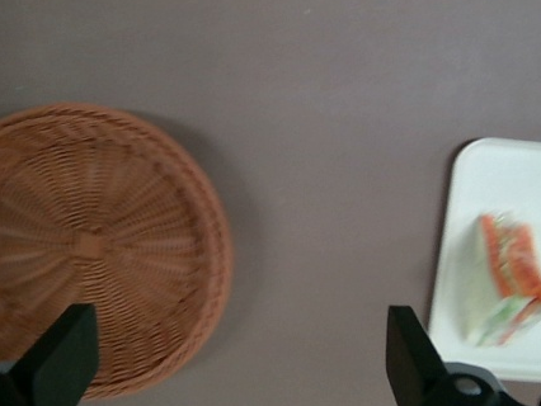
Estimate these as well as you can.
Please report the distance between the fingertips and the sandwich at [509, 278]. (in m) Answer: From the end effector fingertips to the sandwich at [509, 278] it is 0.366 metres.
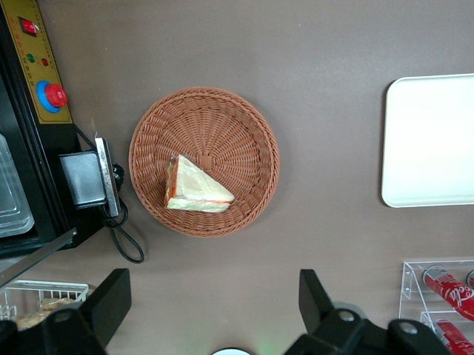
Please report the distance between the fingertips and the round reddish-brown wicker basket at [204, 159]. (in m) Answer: From the end effector fingertips to the round reddish-brown wicker basket at [204, 159] it is 0.440 metres.
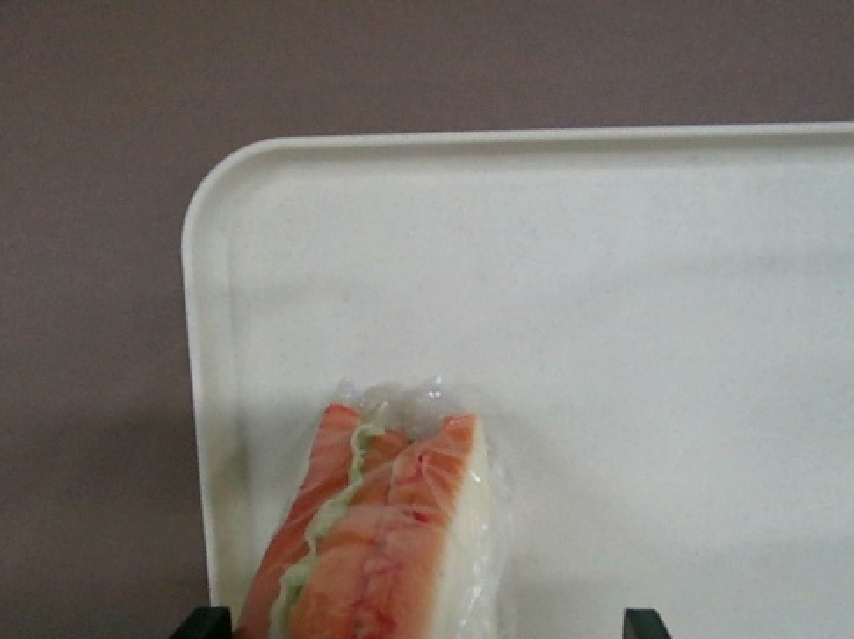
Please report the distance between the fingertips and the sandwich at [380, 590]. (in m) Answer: From the end effector fingertips to the sandwich at [380, 590] it is 0.018 metres.
